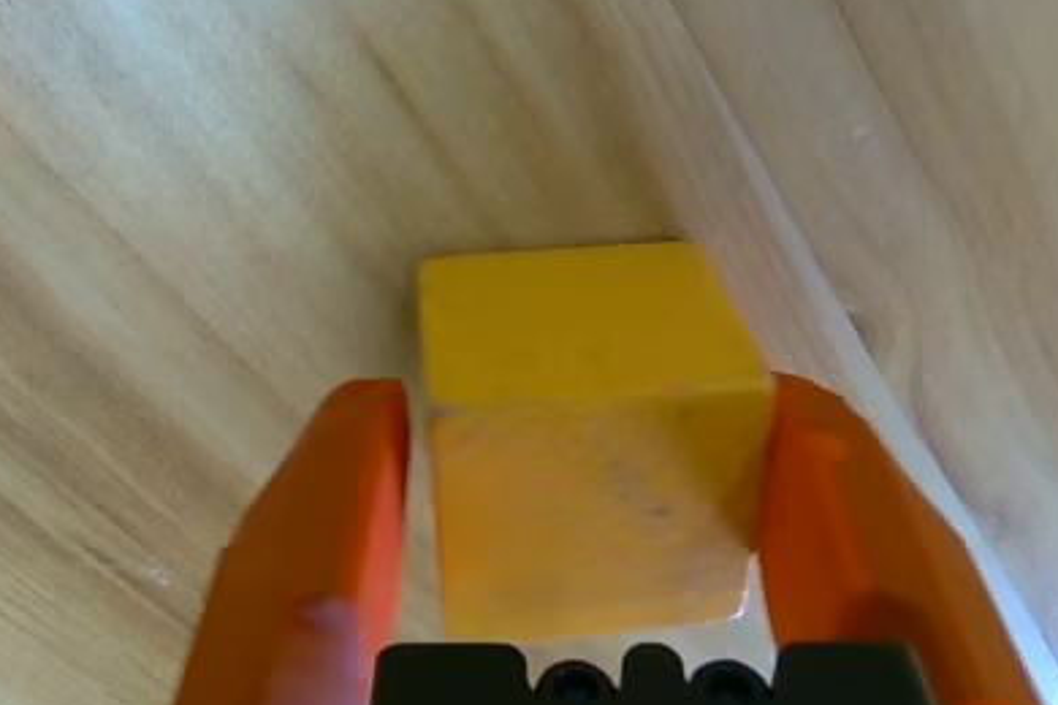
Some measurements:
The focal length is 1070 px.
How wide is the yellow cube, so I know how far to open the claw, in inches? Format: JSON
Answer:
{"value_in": 1.6}
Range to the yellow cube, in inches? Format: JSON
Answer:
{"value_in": 4.9}
